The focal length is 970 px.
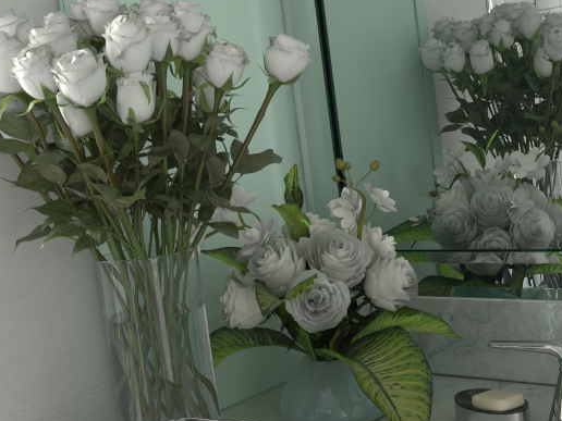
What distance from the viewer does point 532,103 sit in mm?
1421

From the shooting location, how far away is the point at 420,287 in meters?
1.60

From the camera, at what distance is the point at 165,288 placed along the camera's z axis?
1.23 meters

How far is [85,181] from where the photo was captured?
1129 mm

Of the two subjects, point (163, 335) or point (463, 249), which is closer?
point (163, 335)

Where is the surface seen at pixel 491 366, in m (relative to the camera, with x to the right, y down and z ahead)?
(0.34, 0.25, 1.53)

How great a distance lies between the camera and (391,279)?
1.36 meters

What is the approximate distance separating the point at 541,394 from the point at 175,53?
74cm

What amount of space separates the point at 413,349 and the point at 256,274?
25cm

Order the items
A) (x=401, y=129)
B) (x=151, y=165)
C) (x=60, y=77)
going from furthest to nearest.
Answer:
1. (x=401, y=129)
2. (x=151, y=165)
3. (x=60, y=77)

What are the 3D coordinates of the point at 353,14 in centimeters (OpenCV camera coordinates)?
(12, -33, 163)

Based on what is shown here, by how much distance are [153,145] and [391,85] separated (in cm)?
43

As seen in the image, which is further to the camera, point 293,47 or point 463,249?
point 463,249

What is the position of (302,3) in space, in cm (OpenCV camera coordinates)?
(4, -36, 168)

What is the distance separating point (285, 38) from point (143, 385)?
18.6 inches

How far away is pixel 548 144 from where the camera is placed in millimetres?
1413

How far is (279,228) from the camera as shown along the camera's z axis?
66.9 inches

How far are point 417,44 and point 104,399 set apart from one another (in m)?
0.74

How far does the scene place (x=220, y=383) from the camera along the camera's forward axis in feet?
5.22

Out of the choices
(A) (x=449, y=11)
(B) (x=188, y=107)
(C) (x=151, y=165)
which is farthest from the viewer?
(A) (x=449, y=11)

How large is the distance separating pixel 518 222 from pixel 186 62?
0.59 meters

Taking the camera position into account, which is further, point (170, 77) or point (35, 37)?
point (170, 77)

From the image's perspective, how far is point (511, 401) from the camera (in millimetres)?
1275
